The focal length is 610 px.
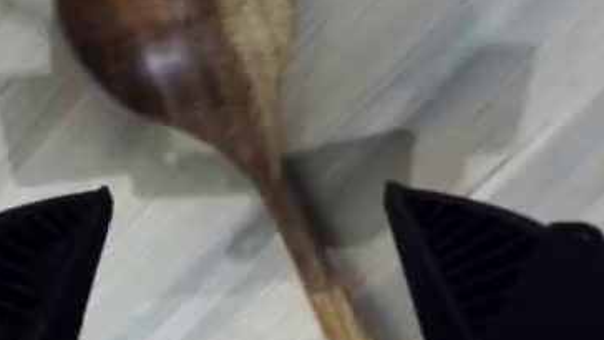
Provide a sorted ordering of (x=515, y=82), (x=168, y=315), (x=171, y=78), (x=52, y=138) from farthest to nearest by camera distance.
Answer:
1. (x=168, y=315)
2. (x=515, y=82)
3. (x=52, y=138)
4. (x=171, y=78)

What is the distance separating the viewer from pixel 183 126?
0.20 m

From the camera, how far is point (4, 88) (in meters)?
0.20

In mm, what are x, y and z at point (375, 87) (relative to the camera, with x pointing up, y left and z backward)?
(30, -26, -220)

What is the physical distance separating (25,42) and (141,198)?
7.0 centimetres

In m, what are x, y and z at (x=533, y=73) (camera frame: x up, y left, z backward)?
(0.035, -0.083, -0.228)

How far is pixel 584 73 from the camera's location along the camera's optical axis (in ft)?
0.76

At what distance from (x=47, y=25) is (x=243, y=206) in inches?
3.82

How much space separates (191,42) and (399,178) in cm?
10.2

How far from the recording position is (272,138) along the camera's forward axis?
0.21 metres

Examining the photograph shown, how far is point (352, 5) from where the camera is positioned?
0.670 ft

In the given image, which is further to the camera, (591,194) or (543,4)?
(591,194)

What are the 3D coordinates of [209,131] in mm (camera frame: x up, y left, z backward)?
(13, 32, -205)

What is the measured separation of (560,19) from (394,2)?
0.06 metres

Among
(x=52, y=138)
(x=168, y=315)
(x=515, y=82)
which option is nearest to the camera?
(x=52, y=138)

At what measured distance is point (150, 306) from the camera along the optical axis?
25.0 centimetres

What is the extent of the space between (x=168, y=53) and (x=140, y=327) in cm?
13.1

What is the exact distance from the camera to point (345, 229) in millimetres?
248

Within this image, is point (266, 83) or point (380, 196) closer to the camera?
point (266, 83)

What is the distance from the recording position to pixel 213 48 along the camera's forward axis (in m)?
0.18

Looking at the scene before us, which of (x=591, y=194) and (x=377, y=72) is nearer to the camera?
(x=377, y=72)

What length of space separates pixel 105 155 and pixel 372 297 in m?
0.13

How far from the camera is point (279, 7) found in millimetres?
184
